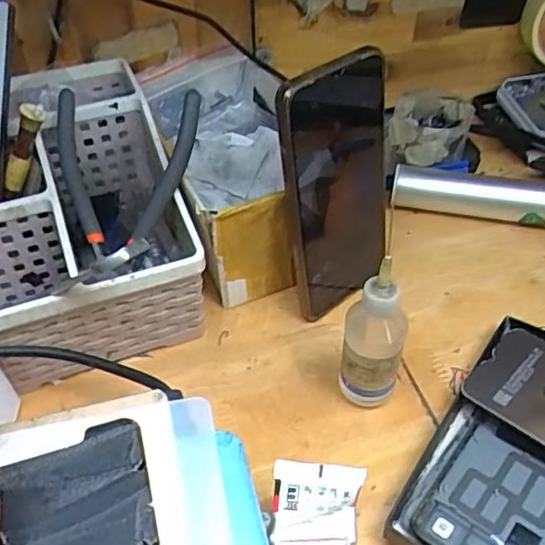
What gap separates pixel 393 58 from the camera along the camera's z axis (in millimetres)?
513

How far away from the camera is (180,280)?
0.365 metres

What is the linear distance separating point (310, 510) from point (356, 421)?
0.070 meters

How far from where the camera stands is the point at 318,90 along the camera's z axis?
2.120 feet

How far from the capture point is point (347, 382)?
36.1cm

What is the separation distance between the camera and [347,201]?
567 millimetres

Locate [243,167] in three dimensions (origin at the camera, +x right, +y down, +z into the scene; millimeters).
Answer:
(-20, -73, 418)

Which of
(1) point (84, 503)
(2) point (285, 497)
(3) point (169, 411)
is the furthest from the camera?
(2) point (285, 497)

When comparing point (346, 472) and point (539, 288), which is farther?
point (539, 288)

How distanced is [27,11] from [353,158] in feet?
1.052

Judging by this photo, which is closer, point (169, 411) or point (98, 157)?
point (169, 411)

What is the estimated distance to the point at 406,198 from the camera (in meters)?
0.478

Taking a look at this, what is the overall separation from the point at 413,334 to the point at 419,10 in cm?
26.7

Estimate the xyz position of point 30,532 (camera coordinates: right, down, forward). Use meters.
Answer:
(-0.075, 0.080, 0.188)

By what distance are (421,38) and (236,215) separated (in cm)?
26.6

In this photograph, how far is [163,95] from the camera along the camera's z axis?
0.475 meters

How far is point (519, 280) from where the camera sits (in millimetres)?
433

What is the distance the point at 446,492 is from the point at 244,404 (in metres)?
0.128

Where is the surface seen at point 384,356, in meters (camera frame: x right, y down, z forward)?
(0.062, 0.046, 0.331)

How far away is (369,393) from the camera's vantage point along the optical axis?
35.9 cm

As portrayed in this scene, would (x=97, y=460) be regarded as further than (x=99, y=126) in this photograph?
No

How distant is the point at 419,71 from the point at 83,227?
1.072 feet

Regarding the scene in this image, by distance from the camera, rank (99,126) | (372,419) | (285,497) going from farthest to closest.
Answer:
(99,126) → (372,419) → (285,497)
